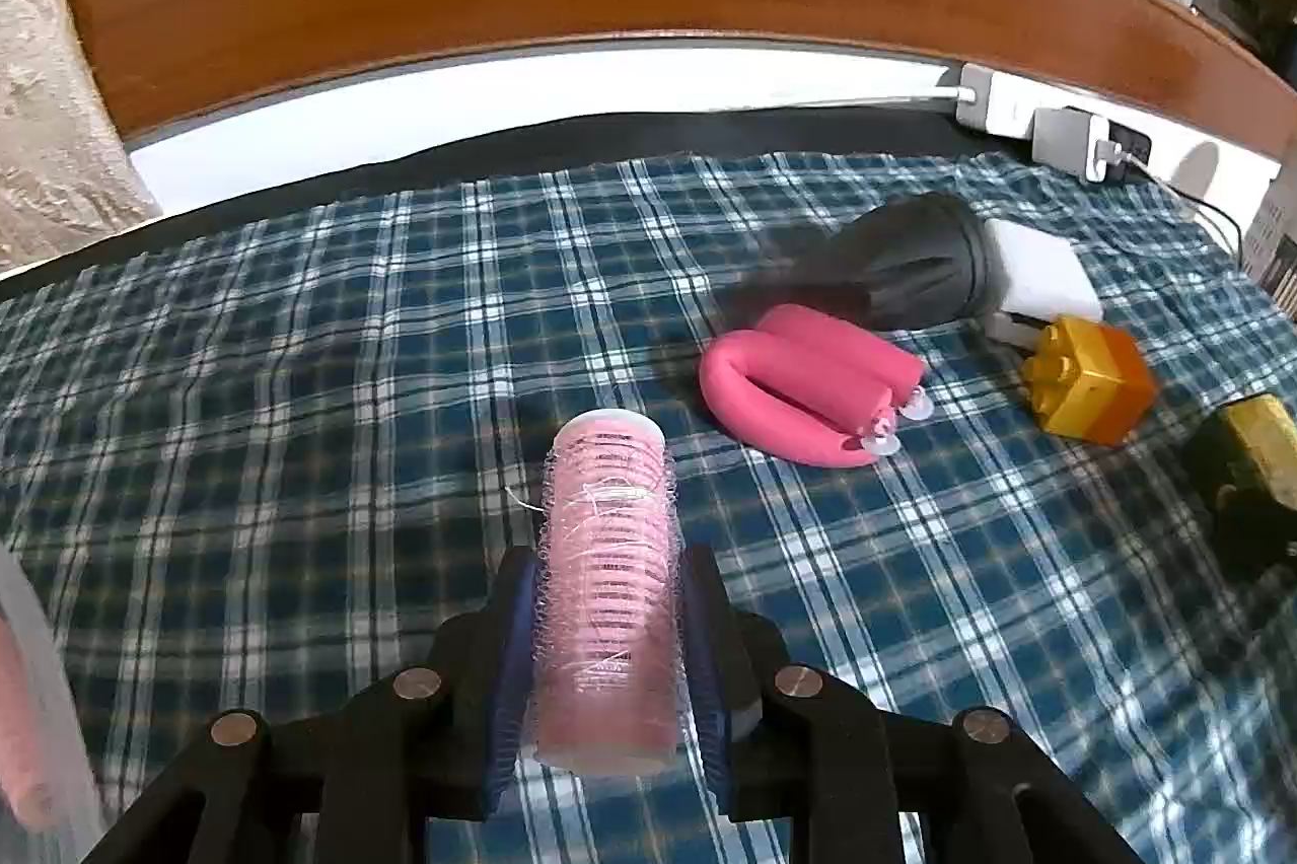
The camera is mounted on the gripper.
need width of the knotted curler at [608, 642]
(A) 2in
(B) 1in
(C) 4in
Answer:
B
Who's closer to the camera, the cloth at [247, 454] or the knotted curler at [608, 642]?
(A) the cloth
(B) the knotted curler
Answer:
B
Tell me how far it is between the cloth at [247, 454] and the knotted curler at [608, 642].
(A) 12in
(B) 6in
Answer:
B
